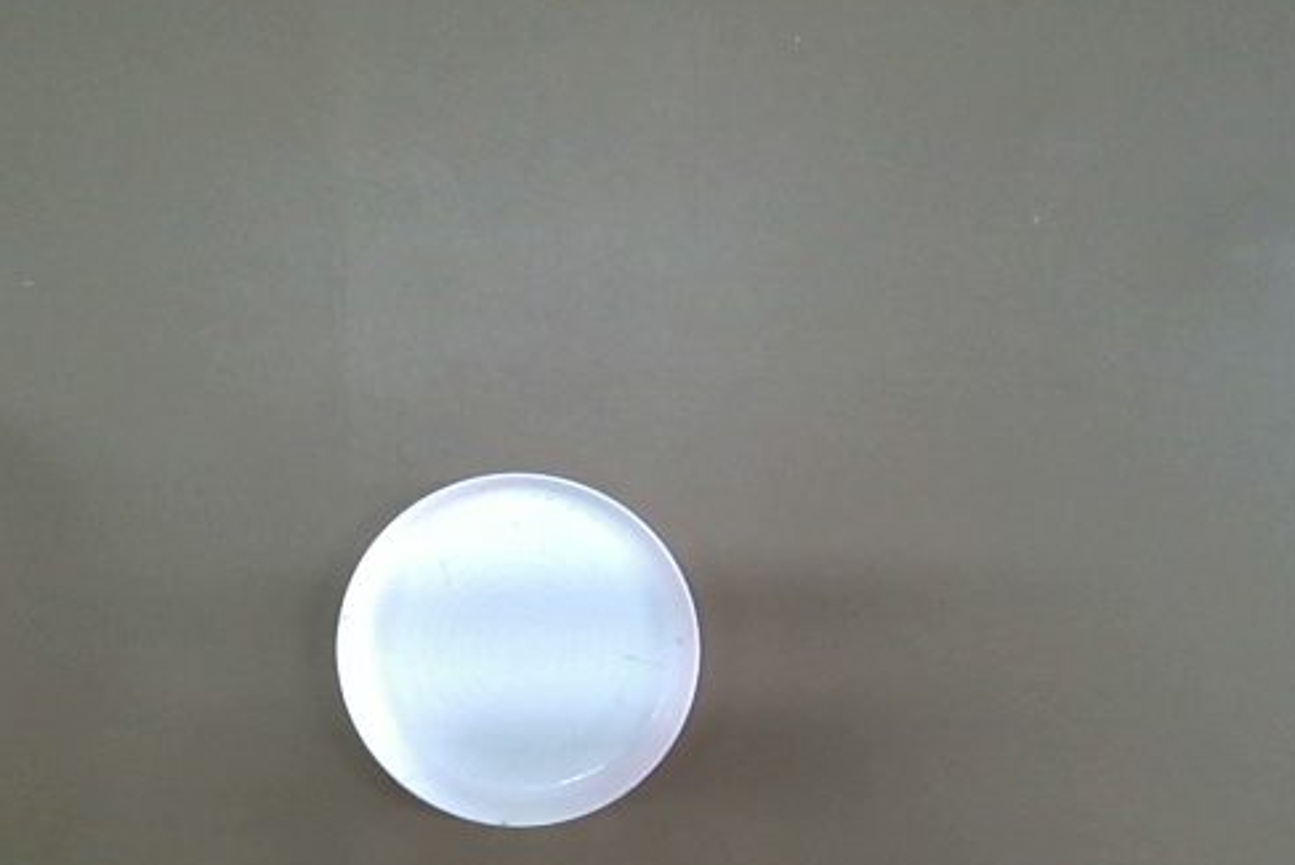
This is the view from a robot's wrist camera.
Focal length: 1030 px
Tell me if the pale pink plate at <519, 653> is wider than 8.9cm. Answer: Yes.
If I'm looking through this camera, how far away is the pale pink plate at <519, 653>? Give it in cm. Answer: 54.3cm.
